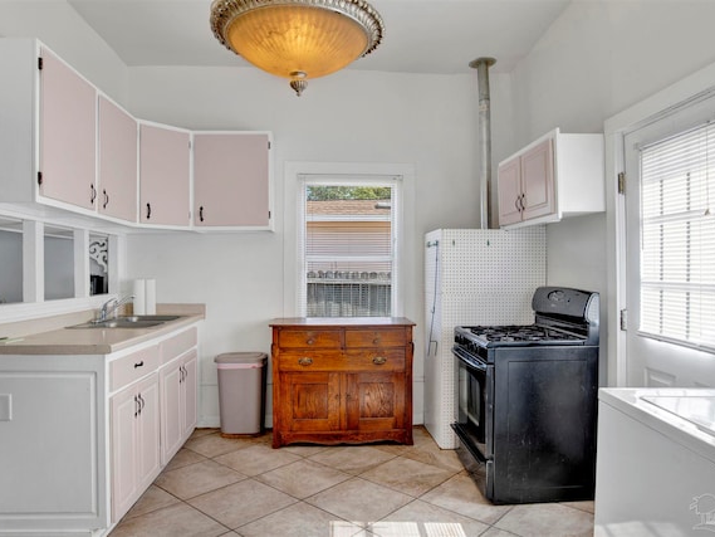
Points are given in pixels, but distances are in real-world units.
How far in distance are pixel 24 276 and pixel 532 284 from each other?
3.22 m

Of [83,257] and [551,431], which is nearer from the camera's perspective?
[551,431]

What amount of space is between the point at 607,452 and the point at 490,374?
1084 millimetres

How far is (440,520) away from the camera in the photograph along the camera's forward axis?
7.99 feet

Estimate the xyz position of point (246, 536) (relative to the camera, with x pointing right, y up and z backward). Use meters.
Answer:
(-0.54, -1.30, -2.30)

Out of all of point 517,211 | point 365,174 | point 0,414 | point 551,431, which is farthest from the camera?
point 365,174

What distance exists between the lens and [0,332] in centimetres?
234

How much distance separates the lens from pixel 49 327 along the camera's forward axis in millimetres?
2741

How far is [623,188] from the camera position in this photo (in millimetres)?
2516

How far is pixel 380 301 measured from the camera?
405cm

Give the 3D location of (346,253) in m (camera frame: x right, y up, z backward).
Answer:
(-0.10, 0.13, -4.04)

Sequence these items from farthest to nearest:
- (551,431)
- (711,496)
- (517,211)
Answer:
(517,211), (551,431), (711,496)

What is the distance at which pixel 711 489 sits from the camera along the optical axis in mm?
1027

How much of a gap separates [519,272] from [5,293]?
10.4 ft

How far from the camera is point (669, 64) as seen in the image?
2.17 meters

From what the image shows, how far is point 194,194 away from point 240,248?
0.58 m

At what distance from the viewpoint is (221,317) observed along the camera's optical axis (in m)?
3.89

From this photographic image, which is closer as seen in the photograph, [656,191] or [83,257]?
[656,191]

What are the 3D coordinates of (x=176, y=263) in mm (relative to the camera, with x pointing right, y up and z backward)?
(-1483, 41, -3879)

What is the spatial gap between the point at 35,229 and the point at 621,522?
3065 millimetres

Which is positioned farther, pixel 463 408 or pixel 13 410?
pixel 463 408

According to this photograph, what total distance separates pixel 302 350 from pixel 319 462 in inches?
30.1

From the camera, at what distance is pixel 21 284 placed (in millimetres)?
2624
